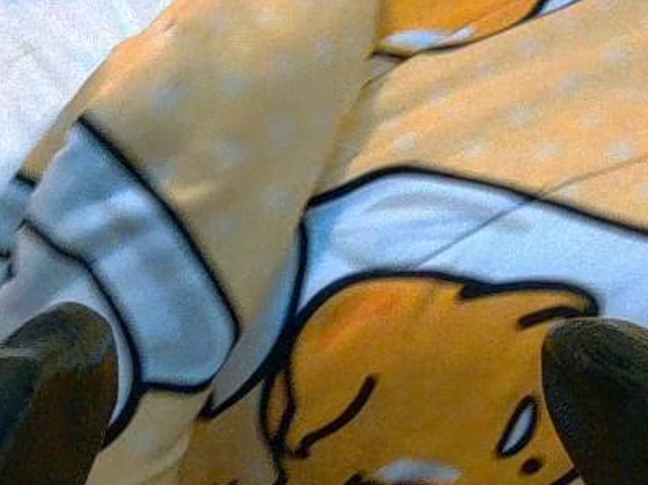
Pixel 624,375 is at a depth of 8.2 centimeters.
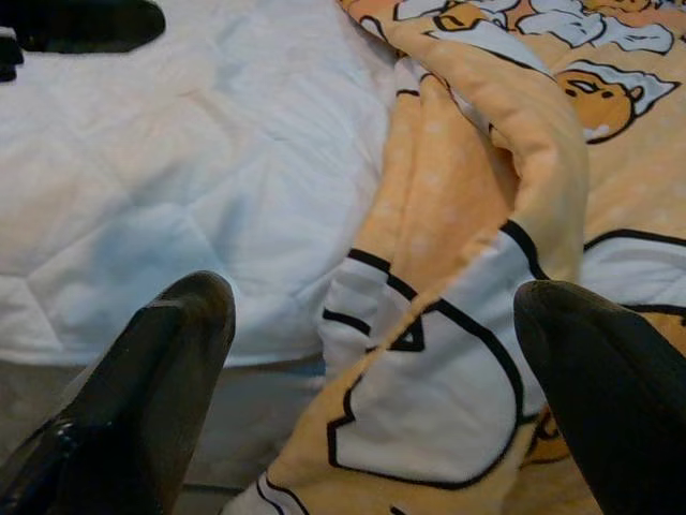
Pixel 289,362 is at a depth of 30.6 centimeters.
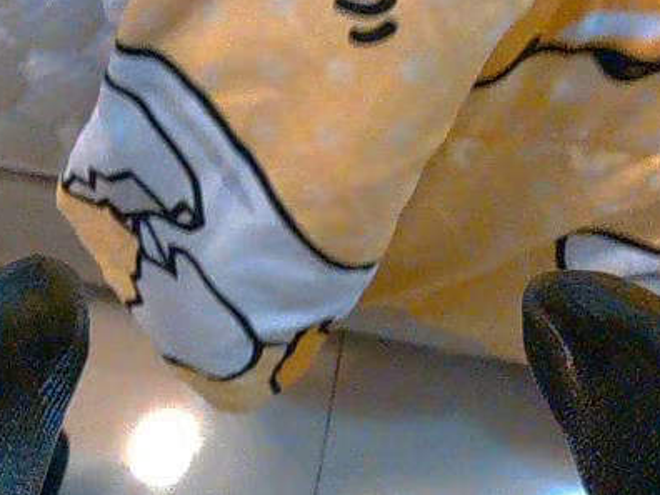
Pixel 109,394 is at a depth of 69.6 centimeters.
